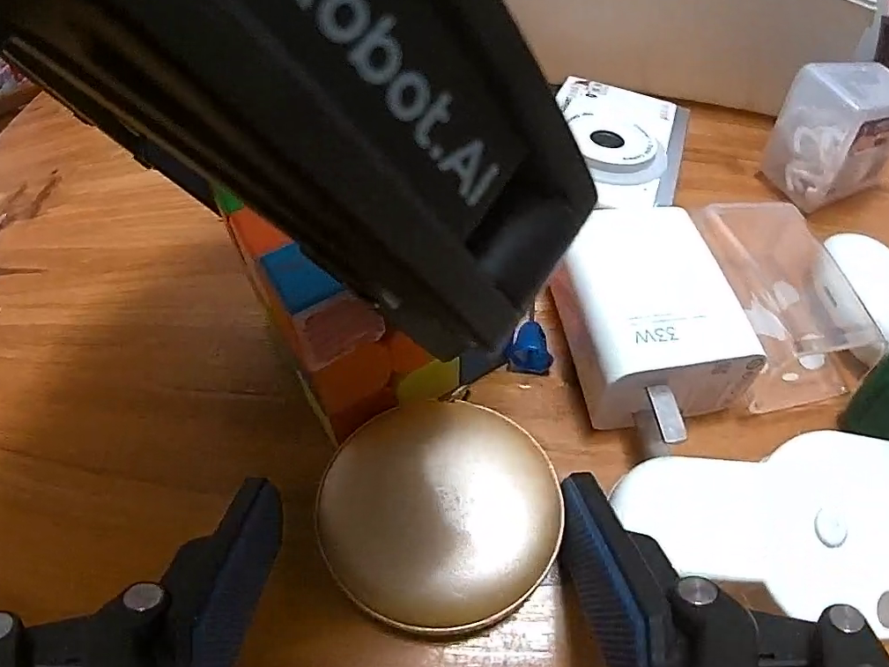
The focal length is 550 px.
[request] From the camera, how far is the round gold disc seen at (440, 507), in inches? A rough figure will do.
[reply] 4 inches.
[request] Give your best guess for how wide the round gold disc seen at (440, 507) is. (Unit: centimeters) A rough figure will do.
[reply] 5 centimeters.
